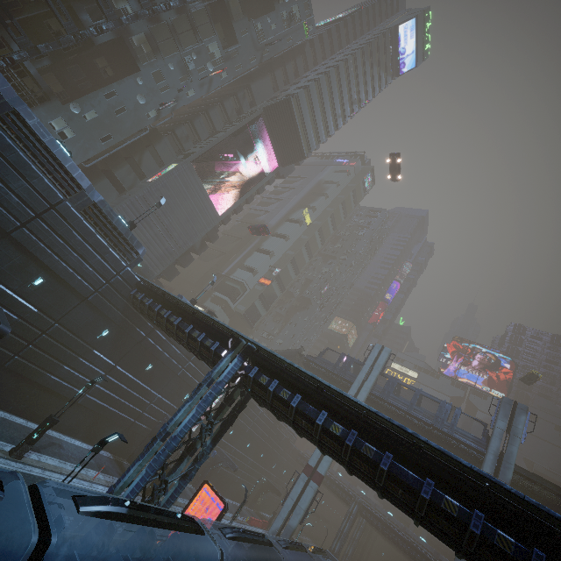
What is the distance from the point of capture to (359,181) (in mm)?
79562

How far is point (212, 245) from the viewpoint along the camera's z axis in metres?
74.1

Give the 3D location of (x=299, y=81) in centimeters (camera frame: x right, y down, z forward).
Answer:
(316, -3341, 4700)

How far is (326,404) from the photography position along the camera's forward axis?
11.6 metres

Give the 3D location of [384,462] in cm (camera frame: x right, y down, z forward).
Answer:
(358, 627, 966)

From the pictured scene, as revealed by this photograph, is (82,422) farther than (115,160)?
No

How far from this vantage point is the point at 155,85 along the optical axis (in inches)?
1236

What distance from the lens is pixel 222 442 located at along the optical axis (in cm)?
3684

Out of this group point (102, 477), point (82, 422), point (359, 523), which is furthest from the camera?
point (359, 523)

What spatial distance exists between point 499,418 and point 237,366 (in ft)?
97.5

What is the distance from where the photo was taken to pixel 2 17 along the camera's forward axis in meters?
21.0

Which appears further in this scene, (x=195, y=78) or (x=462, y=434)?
(x=195, y=78)

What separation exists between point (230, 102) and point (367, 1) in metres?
56.7

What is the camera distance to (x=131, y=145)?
32.6 metres

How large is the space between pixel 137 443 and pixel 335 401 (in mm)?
25101

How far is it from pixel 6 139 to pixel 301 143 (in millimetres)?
37607

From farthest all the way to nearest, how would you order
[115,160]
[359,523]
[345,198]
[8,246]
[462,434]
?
1. [345,198]
2. [359,523]
3. [115,160]
4. [462,434]
5. [8,246]

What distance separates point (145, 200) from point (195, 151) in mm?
9375

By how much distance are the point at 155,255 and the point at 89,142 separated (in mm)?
13238

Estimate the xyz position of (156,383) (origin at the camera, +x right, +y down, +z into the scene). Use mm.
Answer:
(-12001, 9966, 27141)

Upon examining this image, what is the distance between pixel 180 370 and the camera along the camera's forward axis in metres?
28.8

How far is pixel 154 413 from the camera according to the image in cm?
2764

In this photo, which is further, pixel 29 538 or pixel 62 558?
pixel 62 558
